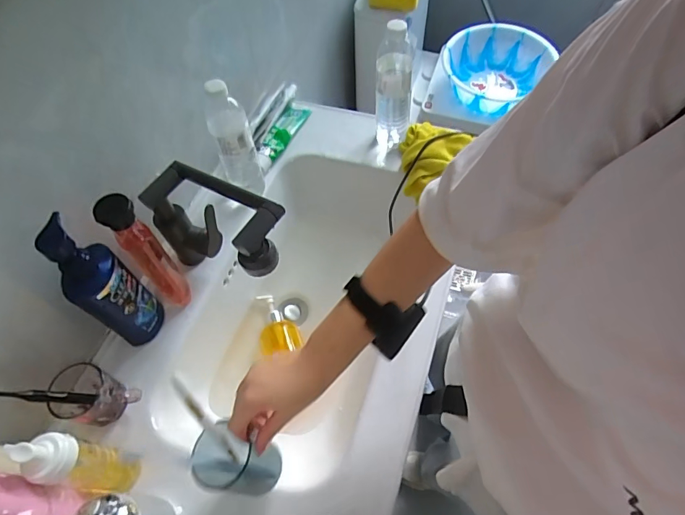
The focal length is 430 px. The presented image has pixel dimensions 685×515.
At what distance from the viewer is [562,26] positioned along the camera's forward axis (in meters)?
1.428

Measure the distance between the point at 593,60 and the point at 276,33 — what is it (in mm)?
1376

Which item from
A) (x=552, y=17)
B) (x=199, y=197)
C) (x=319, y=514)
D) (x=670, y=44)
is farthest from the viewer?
(x=552, y=17)

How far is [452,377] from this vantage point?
0.492m

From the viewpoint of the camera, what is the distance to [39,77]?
0.529m

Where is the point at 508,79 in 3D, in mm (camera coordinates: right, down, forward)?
(524, -561, 1357)

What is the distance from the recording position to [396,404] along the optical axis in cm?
58.9

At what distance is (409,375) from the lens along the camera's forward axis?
0.598 m

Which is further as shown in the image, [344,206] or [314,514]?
[344,206]

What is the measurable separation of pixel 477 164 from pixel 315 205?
19.20 inches

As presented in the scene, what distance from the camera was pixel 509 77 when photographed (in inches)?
53.32

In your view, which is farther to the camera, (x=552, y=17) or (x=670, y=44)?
(x=552, y=17)

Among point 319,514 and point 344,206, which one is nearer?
point 319,514

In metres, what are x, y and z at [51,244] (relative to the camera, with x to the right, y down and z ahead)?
(-0.309, -0.013, 0.456)

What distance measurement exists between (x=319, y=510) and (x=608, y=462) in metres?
0.384

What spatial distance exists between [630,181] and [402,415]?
44.6 cm

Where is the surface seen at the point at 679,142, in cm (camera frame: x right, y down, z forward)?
(15.4, -5.2, 19.7)

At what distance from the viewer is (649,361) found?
0.712 feet

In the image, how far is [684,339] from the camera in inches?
7.87

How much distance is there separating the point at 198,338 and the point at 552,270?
56.2 cm

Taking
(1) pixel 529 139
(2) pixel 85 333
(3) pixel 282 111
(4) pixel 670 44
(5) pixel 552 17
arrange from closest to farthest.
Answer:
1. (4) pixel 670 44
2. (1) pixel 529 139
3. (2) pixel 85 333
4. (3) pixel 282 111
5. (5) pixel 552 17

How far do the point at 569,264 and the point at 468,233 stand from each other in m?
0.102

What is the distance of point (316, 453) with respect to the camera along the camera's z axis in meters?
0.626
